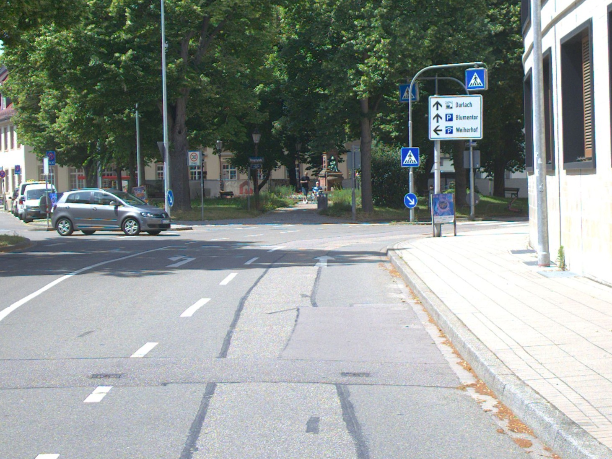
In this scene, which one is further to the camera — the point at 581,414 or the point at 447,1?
the point at 447,1

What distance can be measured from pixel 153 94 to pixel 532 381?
54.1 m

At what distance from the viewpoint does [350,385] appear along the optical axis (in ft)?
36.8

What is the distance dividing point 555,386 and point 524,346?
8.11 ft

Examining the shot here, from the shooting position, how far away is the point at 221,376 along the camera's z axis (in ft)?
38.3

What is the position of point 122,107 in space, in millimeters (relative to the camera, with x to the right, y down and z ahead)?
(-9273, -6127, 72537)

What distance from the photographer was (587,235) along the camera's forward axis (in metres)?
22.0

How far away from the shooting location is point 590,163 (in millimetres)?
21313

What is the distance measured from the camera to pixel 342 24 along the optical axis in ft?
206

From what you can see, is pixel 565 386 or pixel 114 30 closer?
pixel 565 386

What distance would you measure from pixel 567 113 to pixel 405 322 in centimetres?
867

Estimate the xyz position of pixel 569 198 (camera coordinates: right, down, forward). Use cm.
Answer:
(441, -52, 2404)

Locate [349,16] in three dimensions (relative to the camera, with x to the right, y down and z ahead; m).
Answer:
(1.91, -9.36, 63.42)

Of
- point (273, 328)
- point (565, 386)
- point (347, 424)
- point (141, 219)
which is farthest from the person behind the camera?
point (141, 219)

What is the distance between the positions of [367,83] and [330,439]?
5380 centimetres

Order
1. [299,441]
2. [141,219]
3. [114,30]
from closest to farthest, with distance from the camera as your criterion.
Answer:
[299,441]
[141,219]
[114,30]

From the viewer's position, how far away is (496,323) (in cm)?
1482

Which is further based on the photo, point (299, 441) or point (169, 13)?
point (169, 13)

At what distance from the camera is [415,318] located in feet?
55.9

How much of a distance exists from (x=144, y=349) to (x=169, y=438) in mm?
5096

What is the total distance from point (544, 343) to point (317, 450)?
186 inches

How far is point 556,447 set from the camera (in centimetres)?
857

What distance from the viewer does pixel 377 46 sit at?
6341 centimetres
